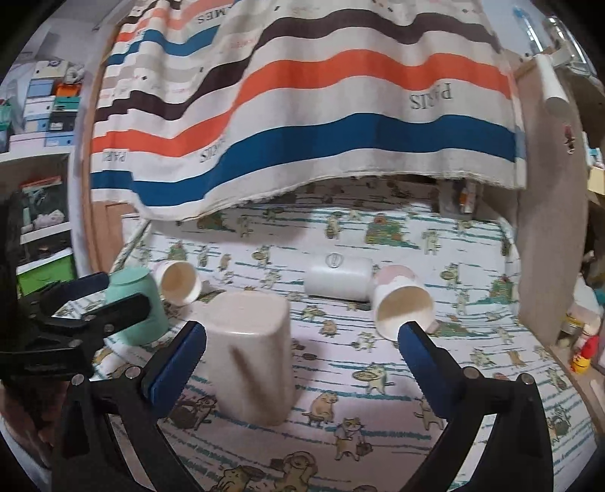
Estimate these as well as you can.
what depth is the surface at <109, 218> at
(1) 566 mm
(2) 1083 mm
(2)
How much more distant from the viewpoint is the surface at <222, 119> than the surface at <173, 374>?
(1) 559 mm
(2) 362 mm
(2)
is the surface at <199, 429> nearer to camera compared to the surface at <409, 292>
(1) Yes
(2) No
(1)
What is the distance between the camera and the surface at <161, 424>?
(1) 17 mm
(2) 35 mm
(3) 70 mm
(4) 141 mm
(4)
